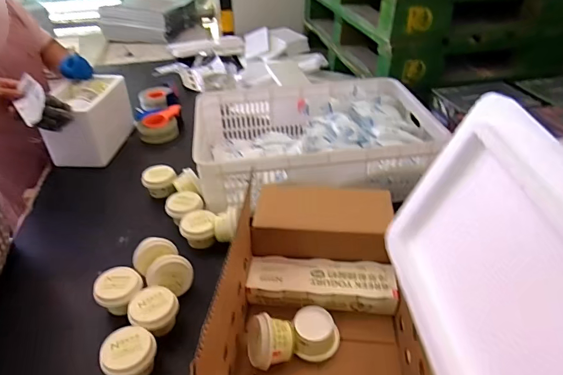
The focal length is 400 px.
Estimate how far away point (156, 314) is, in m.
0.702
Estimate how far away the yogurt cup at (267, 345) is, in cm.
65.7
